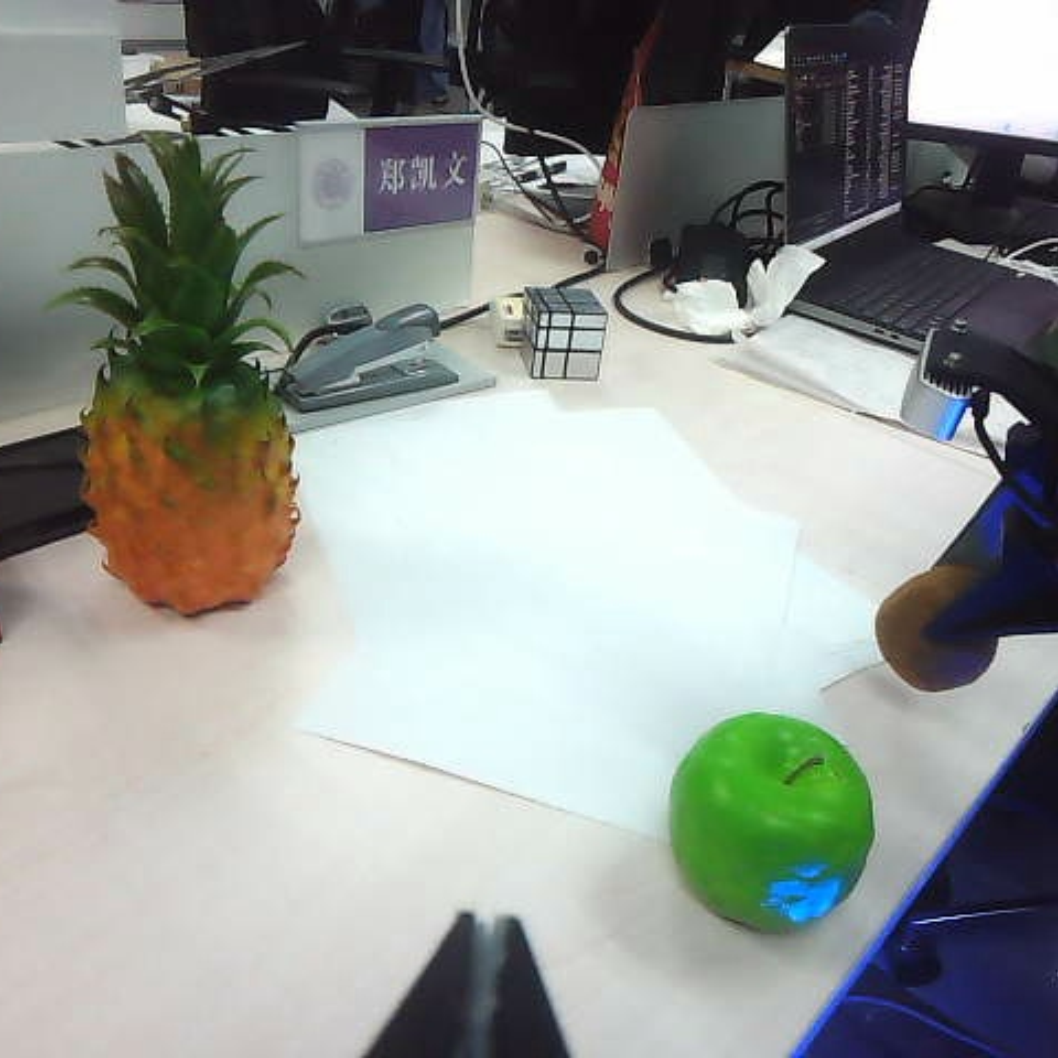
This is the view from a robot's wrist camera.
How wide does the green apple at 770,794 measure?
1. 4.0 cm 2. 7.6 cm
2.
